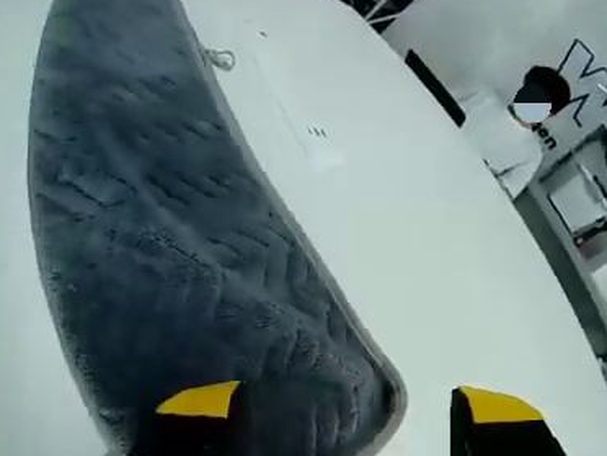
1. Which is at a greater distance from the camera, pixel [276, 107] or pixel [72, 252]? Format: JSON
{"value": "pixel [276, 107]"}
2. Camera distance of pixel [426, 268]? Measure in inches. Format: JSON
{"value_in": 13.3}
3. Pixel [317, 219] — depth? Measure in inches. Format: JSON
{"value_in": 11.2}
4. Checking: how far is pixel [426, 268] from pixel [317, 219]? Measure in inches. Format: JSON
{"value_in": 5.3}
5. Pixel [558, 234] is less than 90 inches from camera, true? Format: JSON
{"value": true}
